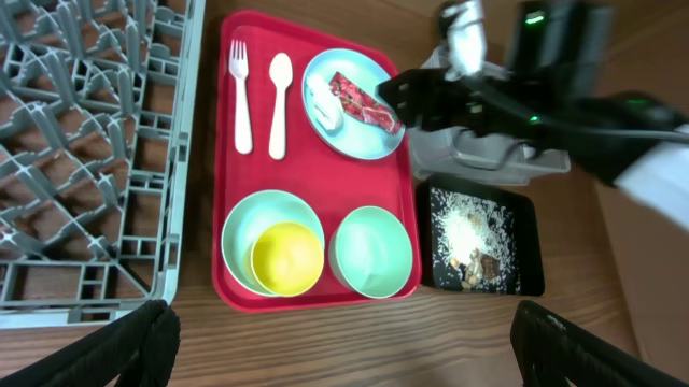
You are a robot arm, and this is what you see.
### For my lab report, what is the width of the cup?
0.072 meters

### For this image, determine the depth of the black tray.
0.614 meters

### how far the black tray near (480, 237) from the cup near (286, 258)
0.394 meters

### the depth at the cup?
0.356 meters

